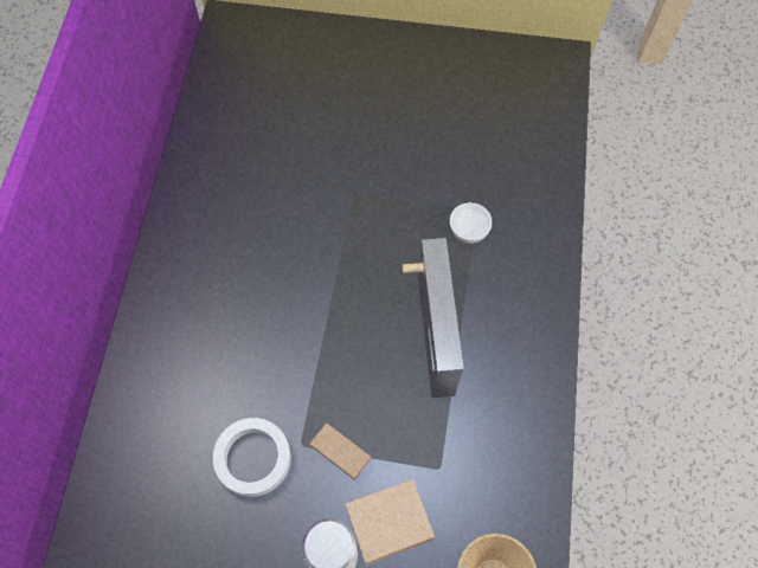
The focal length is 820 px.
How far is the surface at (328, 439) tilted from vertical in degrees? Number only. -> 90
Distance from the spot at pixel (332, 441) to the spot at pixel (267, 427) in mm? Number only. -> 94
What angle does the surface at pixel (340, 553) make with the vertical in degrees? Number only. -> 90
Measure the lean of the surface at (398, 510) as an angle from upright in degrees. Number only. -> 90
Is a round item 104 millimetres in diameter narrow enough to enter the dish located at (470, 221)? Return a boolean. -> False
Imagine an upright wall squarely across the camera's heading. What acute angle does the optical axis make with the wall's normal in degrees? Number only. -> 66
